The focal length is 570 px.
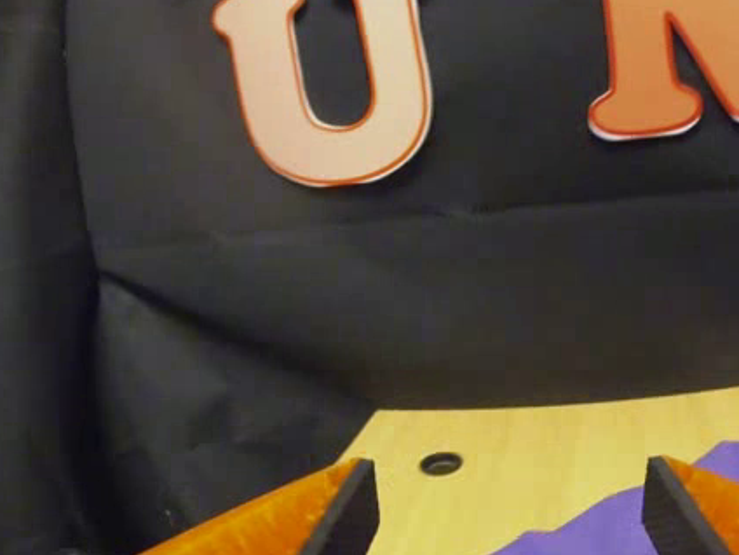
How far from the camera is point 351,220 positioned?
763 millimetres

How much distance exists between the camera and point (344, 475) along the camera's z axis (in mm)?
147

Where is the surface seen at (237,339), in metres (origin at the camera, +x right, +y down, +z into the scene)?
(-0.231, 0.122, 0.946)

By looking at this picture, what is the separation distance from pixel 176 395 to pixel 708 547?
100.9 centimetres

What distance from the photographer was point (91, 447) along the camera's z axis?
87.8 centimetres

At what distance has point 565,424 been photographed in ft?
2.357

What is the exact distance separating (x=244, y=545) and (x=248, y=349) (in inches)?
33.99

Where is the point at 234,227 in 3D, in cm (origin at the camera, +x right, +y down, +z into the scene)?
(-21.4, -8.3, 85.6)

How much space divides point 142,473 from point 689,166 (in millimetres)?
1074

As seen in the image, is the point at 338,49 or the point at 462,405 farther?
the point at 462,405

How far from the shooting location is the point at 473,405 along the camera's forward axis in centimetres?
82.7

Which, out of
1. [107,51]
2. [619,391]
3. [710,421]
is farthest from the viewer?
[107,51]

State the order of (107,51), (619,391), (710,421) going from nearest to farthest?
(710,421), (619,391), (107,51)

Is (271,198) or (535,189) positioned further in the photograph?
(271,198)

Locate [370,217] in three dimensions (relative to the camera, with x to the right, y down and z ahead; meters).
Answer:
(0.000, -0.091, 0.748)

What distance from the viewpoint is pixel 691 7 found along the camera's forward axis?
1.498ft

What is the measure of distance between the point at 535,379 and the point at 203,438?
0.625 metres

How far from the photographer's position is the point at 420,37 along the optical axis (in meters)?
0.617

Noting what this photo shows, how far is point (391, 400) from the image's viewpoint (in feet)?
2.895

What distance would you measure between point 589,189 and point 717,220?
162mm

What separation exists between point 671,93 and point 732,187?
0.147m

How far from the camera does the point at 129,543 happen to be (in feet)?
2.883

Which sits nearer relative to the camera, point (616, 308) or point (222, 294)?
point (616, 308)
